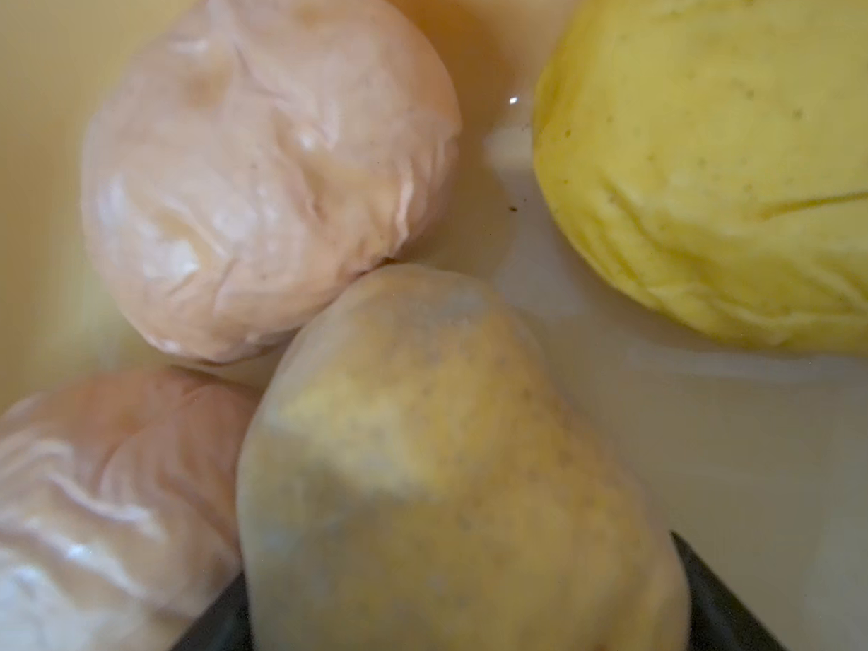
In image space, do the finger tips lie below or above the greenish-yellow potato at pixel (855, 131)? below
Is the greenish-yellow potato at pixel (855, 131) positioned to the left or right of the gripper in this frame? right
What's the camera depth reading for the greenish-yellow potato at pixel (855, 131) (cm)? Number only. 5.5
